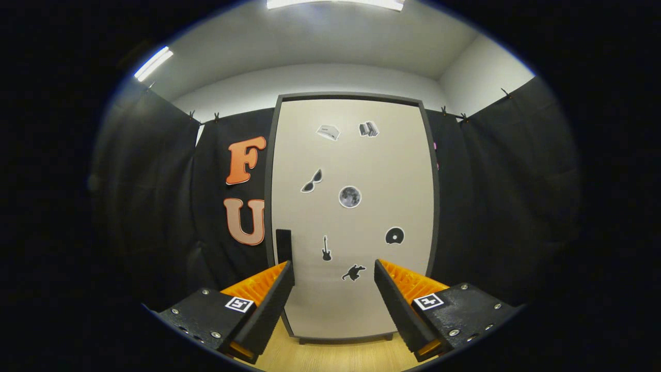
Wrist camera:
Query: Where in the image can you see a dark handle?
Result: (x=283, y=245)
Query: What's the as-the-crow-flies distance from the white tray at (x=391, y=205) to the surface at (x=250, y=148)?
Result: no white tray in view
